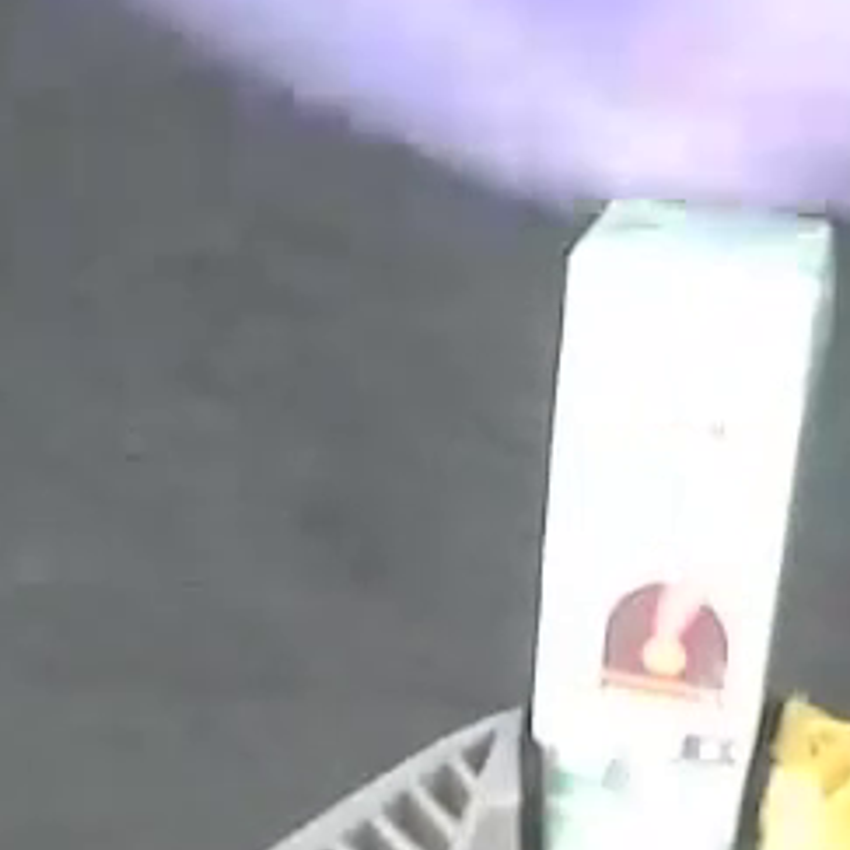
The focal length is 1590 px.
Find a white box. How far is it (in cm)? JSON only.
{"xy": [697, 309], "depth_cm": 11.6}
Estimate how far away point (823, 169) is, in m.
0.20
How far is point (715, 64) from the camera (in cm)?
19.5
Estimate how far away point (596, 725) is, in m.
0.13
